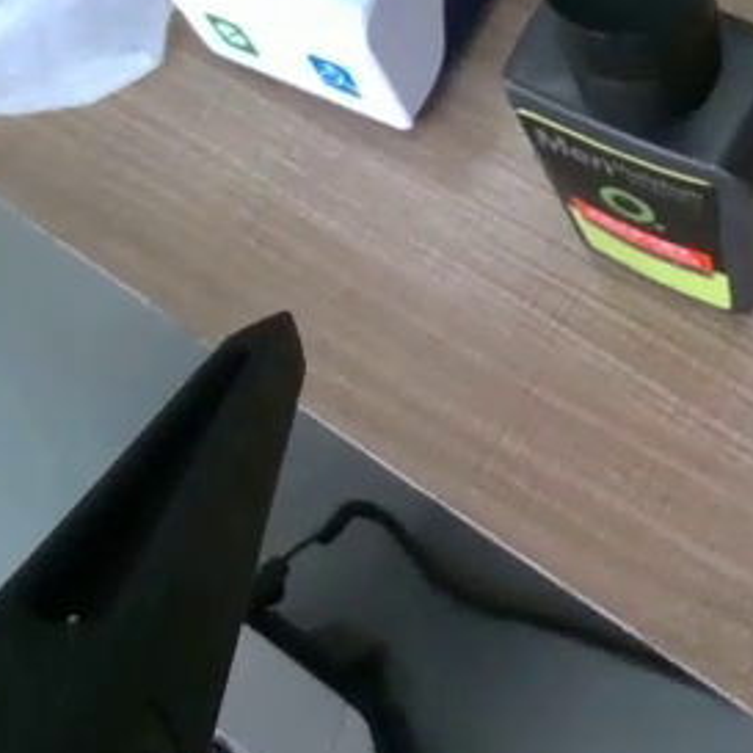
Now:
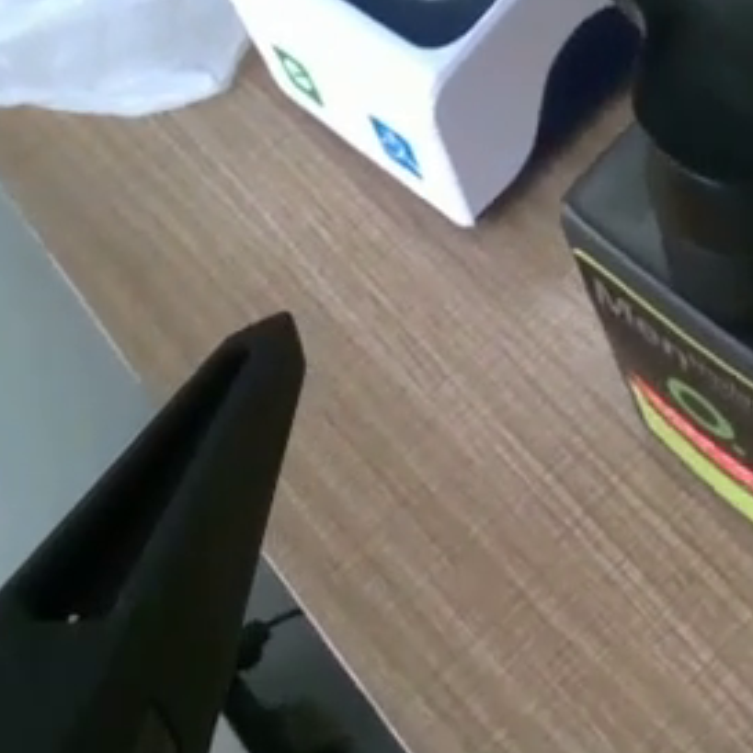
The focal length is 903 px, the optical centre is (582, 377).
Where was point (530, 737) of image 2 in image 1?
[562, 491]
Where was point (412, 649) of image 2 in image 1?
[457, 456]
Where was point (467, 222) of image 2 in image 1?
[407, 125]
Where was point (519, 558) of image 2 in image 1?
[519, 369]
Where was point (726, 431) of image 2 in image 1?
[648, 215]
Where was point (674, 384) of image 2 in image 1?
[605, 192]
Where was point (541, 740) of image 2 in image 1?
[571, 491]
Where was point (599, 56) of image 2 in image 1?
out of view
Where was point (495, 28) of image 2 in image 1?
out of view
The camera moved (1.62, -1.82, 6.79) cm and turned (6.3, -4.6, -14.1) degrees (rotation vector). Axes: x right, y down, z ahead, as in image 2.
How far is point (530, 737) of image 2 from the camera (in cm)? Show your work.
Same point in image 1: (562, 491)
Lens distortion: small
With the camera's turn undone = (562, 491) rotated by (-6.3, 4.6, 14.1) degrees = (594, 593)
Parallax in y = 593 - 737 = -144 px
Pixels from centre = 593 - 377 = 216 px
Depth = (focal length × move down - pixels from centre × move ahead) / parallax = (903 × (-1.82) - 216 × 6.79) / (-144) = (-1643.46 - 1466.64) / (-144) = -3110.1 / (-144) = 21.6 cm
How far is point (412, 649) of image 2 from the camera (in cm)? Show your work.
Same point in image 1: (457, 456)
Lens distortion: small
With the camera's turn undone = (457, 456) rotated by (-6.3, 4.6, 14.1) degrees = (501, 531)
Parallax in y = 531 - 649 = -118 px
Pixels from centre = 531 - 377 = 154 px
Depth = (focal length × move down - pixels from centre × move ahead) / parallax = (903 × (-1.82) - 154 × 6.79) / (-118) = (-1643.46 - 1045.66) / (-118) = -2689.12 / (-118) = 22.8 cm
